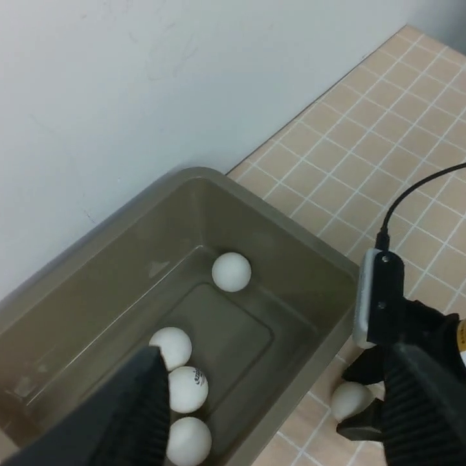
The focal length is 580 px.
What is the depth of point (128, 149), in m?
0.505
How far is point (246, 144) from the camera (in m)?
0.689
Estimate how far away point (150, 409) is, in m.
0.100
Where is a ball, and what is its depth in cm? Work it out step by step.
Pixel: (232, 267)
Opposite edges: (217, 258), (245, 286)
Size in the image = √((245 - 217)² + (286 - 258)²) = 40 px
True size ≈ 3.9 cm
Depth = focal length × true size / size in the image = 580 × 3.9 / 40 = 56.5 cm
